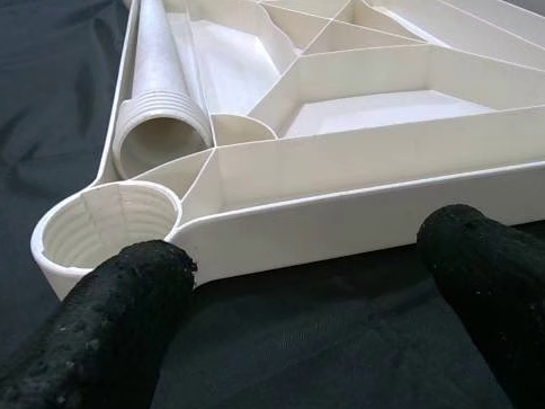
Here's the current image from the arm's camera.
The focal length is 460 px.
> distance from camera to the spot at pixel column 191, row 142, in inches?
8.7 inches
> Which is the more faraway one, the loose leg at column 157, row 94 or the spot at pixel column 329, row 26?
The spot at pixel column 329, row 26
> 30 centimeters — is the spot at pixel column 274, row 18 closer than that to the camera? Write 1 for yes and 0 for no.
0
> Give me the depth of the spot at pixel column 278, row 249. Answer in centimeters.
18.3 centimeters
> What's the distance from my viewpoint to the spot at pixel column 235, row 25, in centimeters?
46.7 centimeters
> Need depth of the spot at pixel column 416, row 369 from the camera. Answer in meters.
0.155 meters
